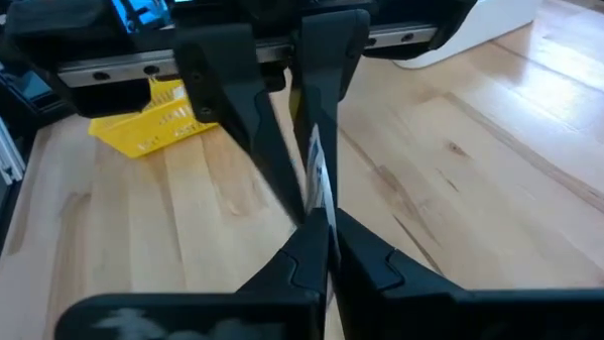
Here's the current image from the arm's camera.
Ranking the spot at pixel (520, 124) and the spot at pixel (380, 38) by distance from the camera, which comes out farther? the spot at pixel (520, 124)
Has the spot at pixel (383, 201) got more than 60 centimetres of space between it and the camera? no
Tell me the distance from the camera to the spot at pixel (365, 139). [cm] 32.6 centimetres
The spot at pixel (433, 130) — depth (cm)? 31.2 centimetres
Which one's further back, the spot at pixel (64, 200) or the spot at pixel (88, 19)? the spot at pixel (64, 200)
